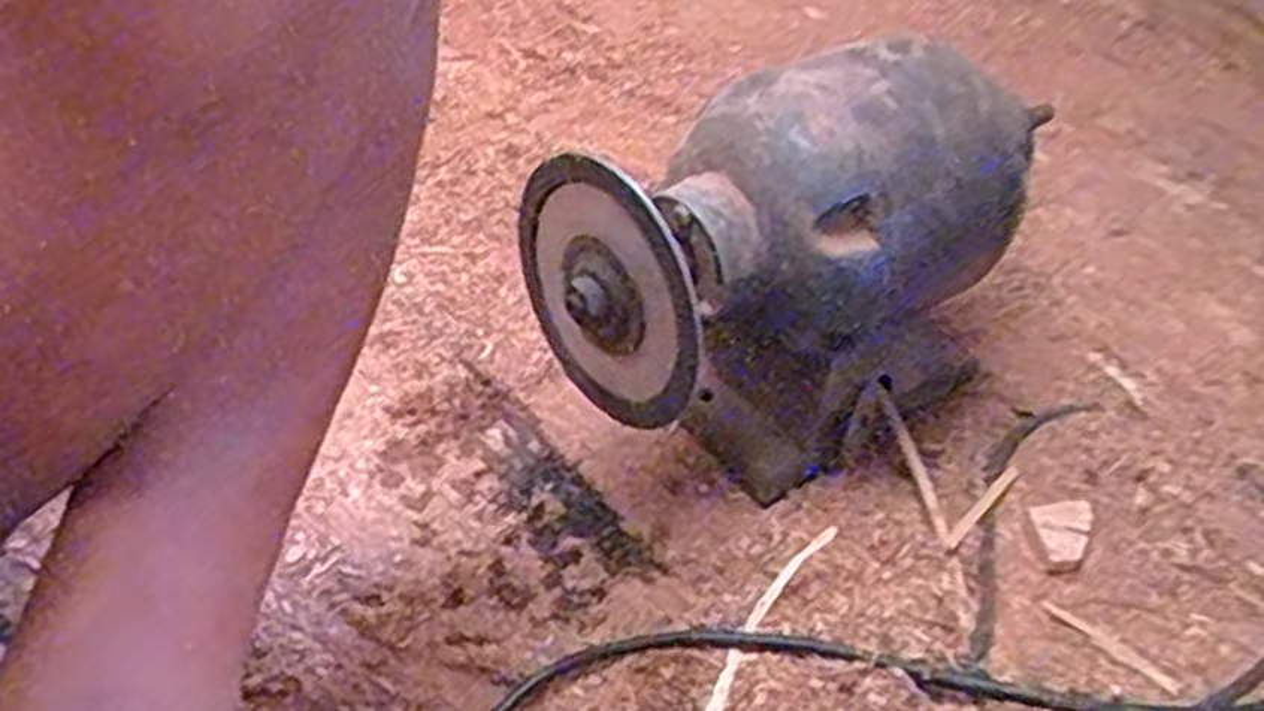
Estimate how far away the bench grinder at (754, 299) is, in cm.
58.3
